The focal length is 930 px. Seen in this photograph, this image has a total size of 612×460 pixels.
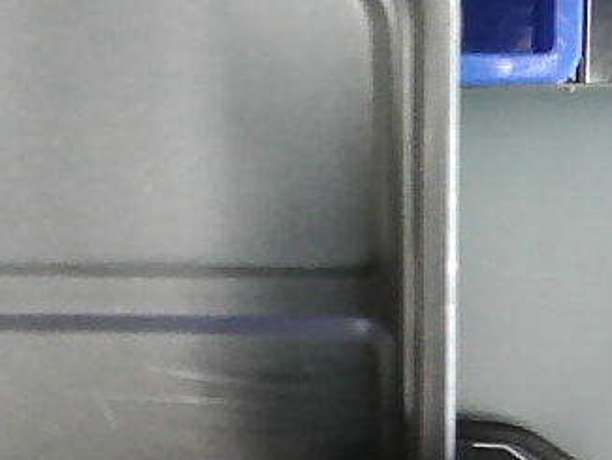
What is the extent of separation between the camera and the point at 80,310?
5.16 inches

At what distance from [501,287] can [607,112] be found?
8.40 inches

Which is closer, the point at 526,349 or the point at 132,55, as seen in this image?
the point at 132,55

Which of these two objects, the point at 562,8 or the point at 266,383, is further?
the point at 562,8

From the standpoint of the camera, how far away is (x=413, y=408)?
0.395ft

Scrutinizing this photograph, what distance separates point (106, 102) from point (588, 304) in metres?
0.889

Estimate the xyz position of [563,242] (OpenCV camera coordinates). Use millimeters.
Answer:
(267, 12, 947)

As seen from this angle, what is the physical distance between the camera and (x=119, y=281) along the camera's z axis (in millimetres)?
129

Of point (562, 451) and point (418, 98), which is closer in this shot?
point (418, 98)

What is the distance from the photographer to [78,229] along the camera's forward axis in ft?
0.422

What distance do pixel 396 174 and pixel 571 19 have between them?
47.2cm

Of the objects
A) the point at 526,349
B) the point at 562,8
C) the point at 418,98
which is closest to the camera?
the point at 418,98

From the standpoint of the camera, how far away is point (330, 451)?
5.01 inches

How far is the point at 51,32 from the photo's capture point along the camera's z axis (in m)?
0.125

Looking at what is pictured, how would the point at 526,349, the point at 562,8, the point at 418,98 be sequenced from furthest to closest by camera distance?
the point at 526,349 → the point at 562,8 → the point at 418,98

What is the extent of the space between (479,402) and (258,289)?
3.041 ft

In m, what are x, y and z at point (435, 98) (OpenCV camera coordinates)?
(0.016, -0.016, 0.114)

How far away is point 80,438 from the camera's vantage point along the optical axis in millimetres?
134

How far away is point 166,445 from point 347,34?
61mm

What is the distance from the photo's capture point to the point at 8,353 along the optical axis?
0.134 m

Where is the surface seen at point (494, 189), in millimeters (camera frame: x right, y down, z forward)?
(196, -43, 965)

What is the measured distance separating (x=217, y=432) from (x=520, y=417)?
0.925 meters

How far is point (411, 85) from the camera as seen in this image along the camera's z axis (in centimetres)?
11.7
